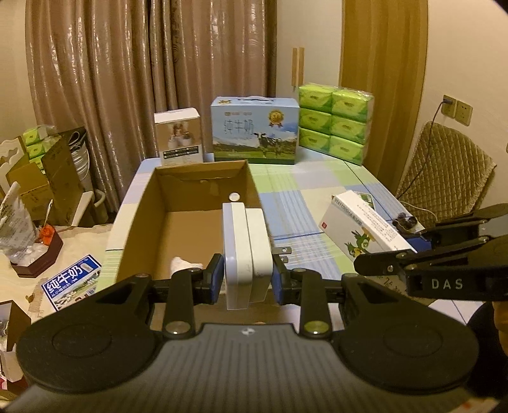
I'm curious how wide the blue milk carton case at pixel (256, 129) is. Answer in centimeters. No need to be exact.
27 centimeters wide.
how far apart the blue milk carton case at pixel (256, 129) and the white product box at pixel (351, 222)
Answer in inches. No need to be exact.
It comes to 23 inches.
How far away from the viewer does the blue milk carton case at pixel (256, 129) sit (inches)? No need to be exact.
28 inches.
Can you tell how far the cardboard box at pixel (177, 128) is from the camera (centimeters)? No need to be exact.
Maybe 64 centimeters.
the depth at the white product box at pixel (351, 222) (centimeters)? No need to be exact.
18 centimeters, roughly.
